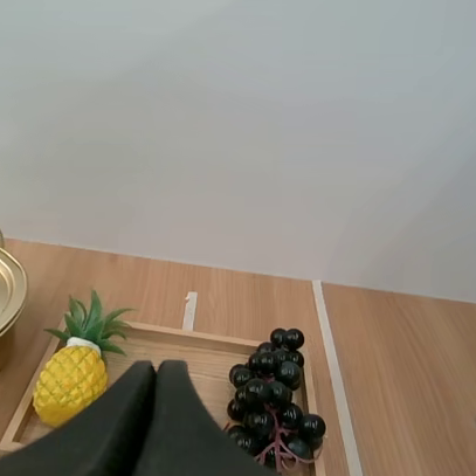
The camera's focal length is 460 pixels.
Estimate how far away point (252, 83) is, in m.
0.47
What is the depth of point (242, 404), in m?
0.38
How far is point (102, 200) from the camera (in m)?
0.57
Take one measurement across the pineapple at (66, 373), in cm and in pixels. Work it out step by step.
Real size ≈ 11.0 cm
Edges: (42, 420), (102, 309)
Apparent size = √((102 - 42)² + (420 - 309)²) = 126 px
